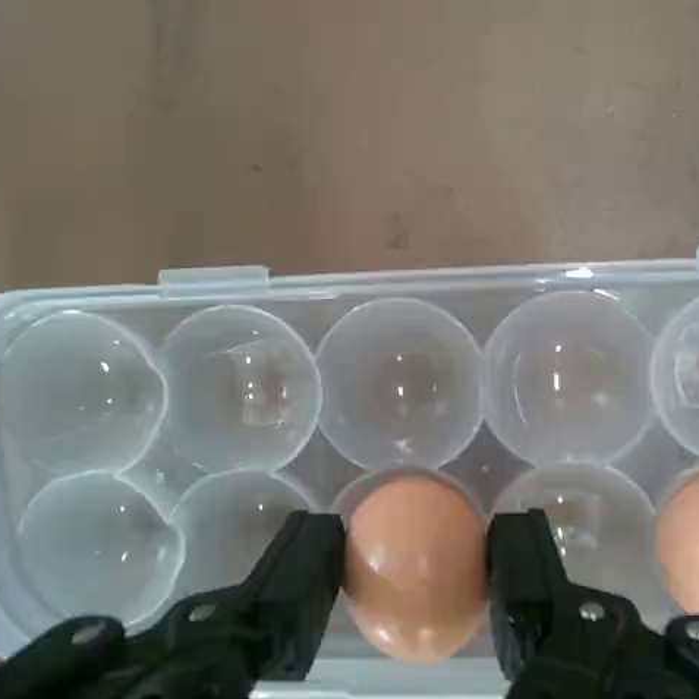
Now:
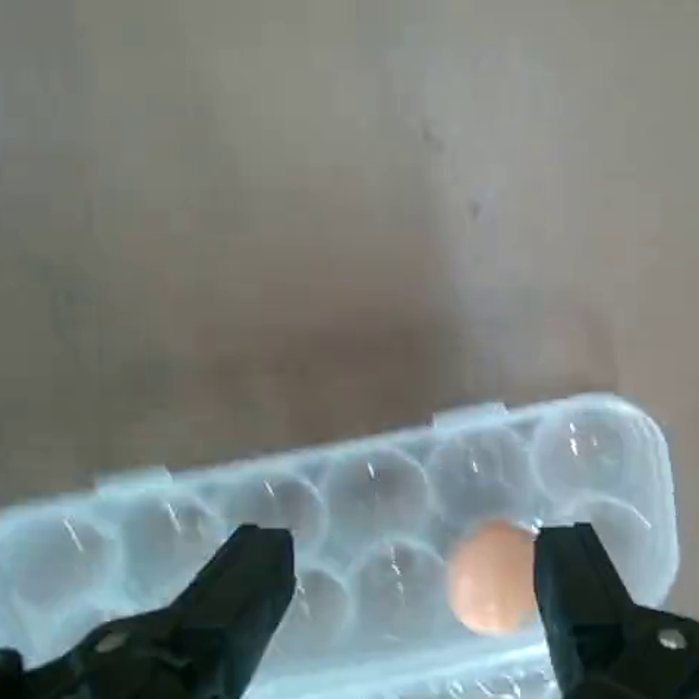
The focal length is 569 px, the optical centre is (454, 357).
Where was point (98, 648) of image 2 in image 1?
on the gripper
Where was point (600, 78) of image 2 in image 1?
out of view
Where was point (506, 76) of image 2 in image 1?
out of view
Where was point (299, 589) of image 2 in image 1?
[411, 523]
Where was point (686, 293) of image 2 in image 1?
out of view
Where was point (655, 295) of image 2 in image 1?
out of view
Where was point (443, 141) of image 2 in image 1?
out of view
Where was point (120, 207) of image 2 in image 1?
out of view
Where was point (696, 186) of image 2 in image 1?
out of view
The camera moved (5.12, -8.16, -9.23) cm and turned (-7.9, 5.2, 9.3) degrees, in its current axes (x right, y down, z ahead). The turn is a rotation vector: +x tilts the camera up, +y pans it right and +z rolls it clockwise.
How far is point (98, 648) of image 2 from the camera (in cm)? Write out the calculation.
Match in image 1: it moves with the camera, so can't triangulate
Estimated depth ≈ 8.8 cm
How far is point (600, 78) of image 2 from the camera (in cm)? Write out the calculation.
Match in image 1: out of view, so can't triangulate
Estimated depth ≈ 24.3 cm
